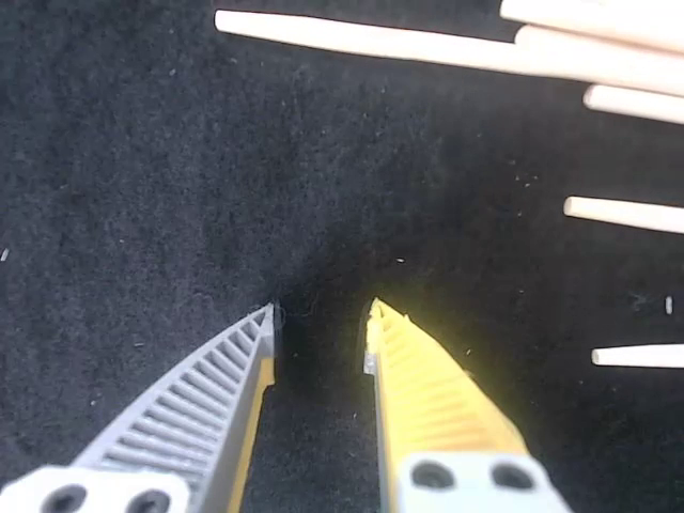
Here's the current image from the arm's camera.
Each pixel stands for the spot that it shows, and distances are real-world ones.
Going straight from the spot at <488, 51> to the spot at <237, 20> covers 1.8 inches.
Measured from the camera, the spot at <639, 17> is 3.4 inches away.
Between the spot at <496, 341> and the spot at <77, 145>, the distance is 3.7 inches.
